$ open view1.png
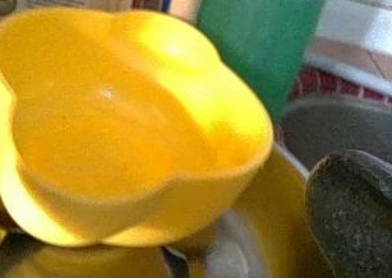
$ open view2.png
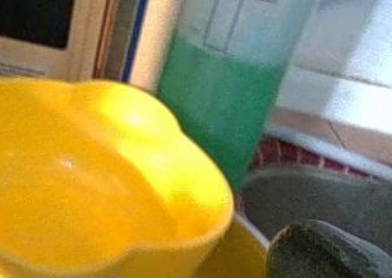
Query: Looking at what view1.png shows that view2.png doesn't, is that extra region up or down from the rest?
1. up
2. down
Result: 2
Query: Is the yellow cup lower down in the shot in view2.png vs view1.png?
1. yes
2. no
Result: 1
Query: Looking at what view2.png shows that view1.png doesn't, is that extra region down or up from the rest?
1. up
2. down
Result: 1
